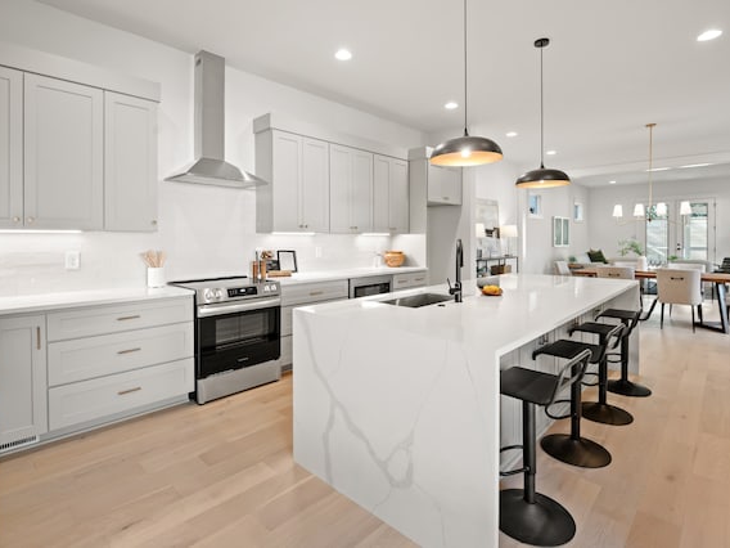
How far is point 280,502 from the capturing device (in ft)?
6.70

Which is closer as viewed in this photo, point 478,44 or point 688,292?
point 478,44

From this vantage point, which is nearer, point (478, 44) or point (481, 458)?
point (481, 458)

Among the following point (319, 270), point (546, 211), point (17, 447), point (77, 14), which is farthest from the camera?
point (546, 211)

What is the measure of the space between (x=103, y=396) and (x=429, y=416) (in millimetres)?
2232

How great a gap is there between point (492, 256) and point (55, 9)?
6732 mm

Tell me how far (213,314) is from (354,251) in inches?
91.6

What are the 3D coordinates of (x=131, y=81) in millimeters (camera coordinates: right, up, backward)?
(-1662, 1368, -3016)

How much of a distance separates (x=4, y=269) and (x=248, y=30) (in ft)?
7.89

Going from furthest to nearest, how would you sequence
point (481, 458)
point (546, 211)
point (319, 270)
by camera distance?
point (546, 211) > point (319, 270) > point (481, 458)

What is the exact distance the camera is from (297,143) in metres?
4.15

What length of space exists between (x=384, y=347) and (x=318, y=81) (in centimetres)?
334

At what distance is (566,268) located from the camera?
347 inches

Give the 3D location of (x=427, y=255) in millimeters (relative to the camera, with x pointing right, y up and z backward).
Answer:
(871, 261, -5991)

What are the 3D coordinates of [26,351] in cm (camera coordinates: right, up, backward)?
(-196, -45, -244)

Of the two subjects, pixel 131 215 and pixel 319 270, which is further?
pixel 319 270

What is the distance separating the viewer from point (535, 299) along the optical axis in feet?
8.96

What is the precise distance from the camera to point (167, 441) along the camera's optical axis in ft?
8.65

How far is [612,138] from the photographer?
21.9 ft

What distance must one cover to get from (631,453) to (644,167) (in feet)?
23.5

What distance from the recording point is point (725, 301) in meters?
5.83

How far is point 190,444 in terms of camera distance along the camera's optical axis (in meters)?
2.61

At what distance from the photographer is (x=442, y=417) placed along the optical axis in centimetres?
168
